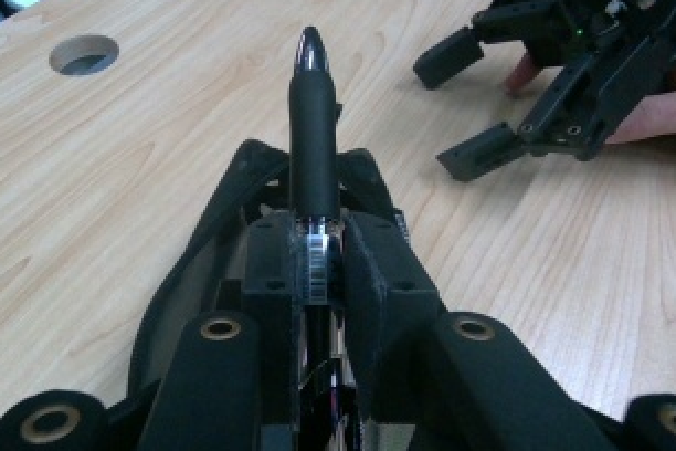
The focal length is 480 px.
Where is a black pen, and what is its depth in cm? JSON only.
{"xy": [312, 129], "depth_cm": 11.8}
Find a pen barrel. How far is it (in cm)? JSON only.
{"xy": [314, 264], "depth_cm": 10.1}
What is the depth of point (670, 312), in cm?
23.0
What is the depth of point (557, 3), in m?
0.25
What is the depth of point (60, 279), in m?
0.24
